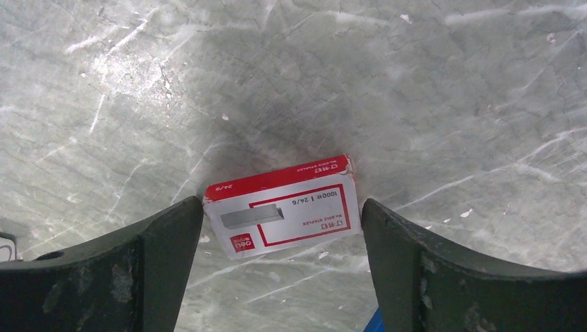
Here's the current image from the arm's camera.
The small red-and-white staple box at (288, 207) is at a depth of 135 mm.
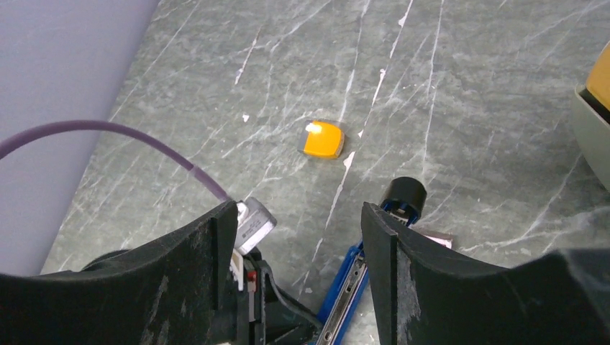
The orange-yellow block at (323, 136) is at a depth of 383 mm.
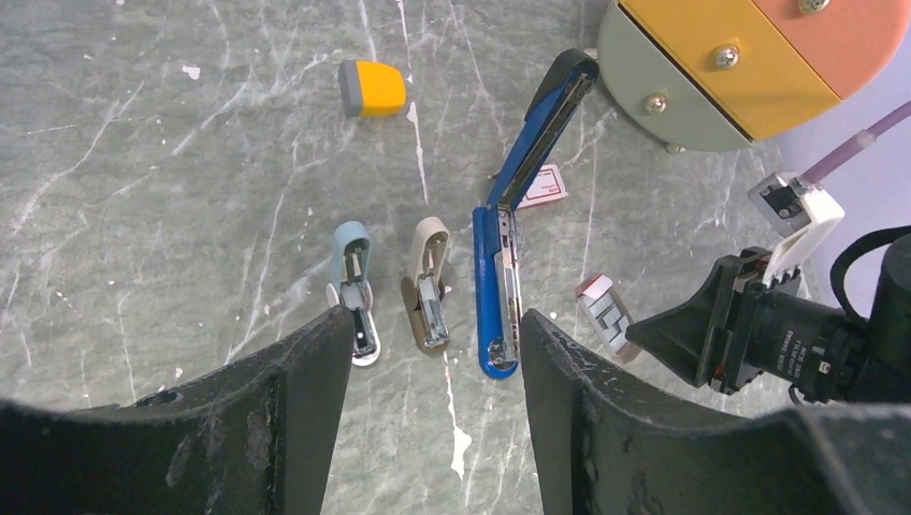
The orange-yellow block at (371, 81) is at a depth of 388 mm.
